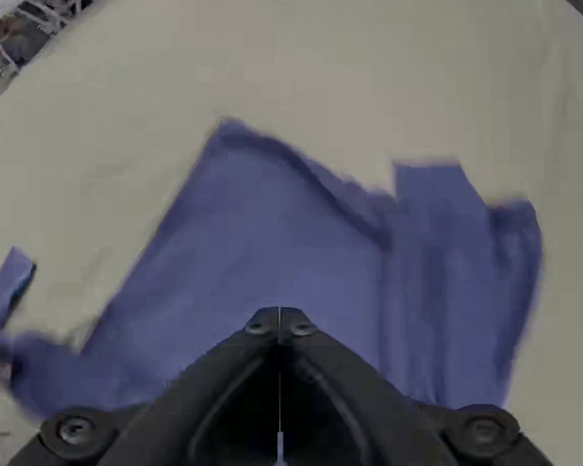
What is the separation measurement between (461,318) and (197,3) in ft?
2.846

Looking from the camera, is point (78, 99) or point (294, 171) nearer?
point (294, 171)

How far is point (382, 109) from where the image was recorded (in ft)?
1.140

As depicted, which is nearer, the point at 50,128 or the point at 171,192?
the point at 171,192

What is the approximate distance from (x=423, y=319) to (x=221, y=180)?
26.1 cm

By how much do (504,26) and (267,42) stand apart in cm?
51.7

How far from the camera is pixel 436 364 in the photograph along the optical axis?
231 millimetres

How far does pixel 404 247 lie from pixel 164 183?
28.8cm

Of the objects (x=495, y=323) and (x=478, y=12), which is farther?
(x=478, y=12)

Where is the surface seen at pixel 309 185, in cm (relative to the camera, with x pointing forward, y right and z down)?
(31.6, 1.9, -5.1)

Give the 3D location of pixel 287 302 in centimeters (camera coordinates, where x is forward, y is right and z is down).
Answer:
(27.1, -0.3, 6.5)

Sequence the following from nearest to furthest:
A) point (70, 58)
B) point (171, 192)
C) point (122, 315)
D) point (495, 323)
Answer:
point (495, 323), point (122, 315), point (171, 192), point (70, 58)

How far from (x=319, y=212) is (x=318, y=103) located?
163 mm

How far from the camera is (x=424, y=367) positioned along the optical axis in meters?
0.233

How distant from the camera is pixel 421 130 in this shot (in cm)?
32.7

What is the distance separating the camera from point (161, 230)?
316 mm

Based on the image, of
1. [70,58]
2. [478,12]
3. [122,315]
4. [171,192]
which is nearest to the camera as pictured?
[122,315]

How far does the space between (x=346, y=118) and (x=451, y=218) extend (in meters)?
0.178

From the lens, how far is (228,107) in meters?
0.384

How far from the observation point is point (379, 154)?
1.053 feet

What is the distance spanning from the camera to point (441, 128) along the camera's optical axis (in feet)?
1.063

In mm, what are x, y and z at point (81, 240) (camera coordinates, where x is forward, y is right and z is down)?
(326, -276, 21)

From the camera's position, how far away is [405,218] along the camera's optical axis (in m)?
0.287
